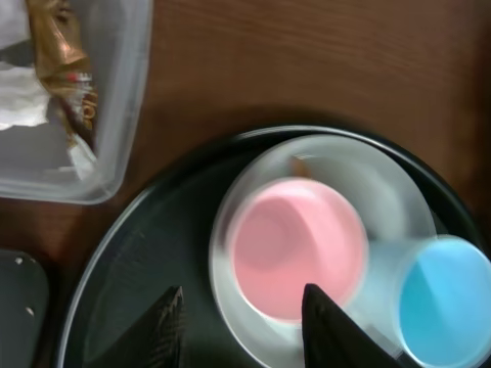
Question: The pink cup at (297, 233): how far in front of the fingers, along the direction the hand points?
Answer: approximately 14.5 cm

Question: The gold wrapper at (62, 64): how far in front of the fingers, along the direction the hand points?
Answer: approximately 15.5 cm

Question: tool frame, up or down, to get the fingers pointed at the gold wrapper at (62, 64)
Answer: up

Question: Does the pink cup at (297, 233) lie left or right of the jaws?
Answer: right

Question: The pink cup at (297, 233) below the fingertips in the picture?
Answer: no

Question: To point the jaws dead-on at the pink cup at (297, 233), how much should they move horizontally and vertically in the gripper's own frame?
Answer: 4.0 cm right, 7.6 cm down

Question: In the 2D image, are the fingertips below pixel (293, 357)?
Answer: no

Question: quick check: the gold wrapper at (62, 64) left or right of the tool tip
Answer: left

